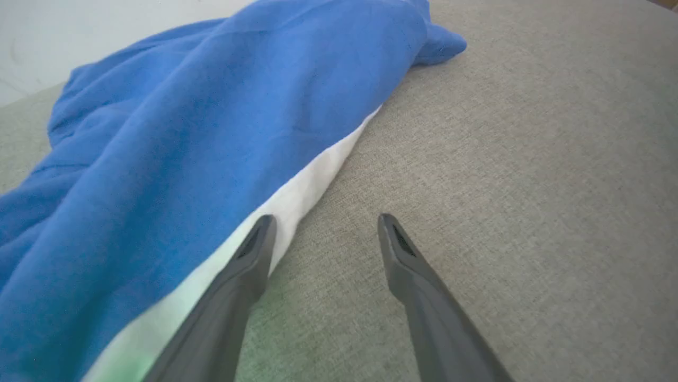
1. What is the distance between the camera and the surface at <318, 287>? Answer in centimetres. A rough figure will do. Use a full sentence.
The distance between the lens and the surface at <318, 287> is 11 centimetres.
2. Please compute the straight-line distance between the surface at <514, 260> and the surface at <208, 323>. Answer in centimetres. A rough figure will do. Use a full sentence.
Going straight from the surface at <514, 260> to the surface at <208, 323> covers 13 centimetres.
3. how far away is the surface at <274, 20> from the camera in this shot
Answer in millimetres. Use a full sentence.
The range from the camera to the surface at <274, 20> is 135 millimetres.
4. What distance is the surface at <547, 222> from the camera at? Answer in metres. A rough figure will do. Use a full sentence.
The surface at <547, 222> is at a depth of 0.13 metres.
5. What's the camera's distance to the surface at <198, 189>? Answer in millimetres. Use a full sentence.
Measured from the camera, the surface at <198, 189> is 112 millimetres away.
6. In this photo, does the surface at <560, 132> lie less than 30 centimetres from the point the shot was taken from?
Yes
